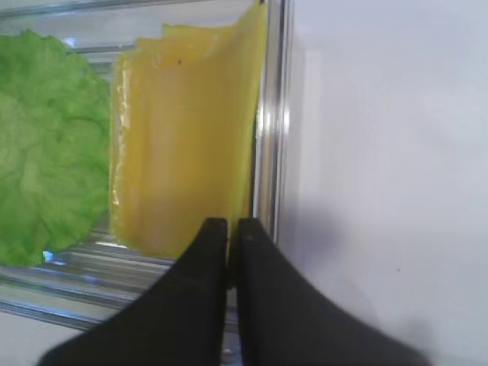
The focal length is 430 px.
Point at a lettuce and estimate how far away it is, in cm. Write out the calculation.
Pixel: (29, 101)
Edges: (29, 31), (29, 264)
Size in the image = 264 - 31 = 233 px
True size ~ 11.6 cm
Depth = focal length * true size / size in the image = 430 * 11.6 / 233 = 21.4 cm
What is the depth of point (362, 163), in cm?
19.2
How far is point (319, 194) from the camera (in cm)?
19.9
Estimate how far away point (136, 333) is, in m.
0.062
